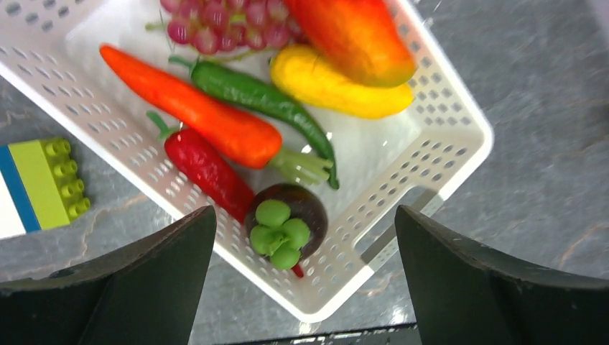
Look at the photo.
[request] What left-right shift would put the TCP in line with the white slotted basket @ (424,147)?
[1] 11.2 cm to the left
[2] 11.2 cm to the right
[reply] 2
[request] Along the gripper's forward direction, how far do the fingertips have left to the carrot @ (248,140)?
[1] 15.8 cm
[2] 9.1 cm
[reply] 2
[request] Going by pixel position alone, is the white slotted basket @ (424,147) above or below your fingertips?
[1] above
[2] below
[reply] 1
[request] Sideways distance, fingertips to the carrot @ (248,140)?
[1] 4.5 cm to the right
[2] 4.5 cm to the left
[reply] 2
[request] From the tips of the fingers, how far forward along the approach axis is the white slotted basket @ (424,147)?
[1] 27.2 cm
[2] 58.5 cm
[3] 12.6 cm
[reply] 3
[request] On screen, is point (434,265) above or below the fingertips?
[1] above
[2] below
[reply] 2
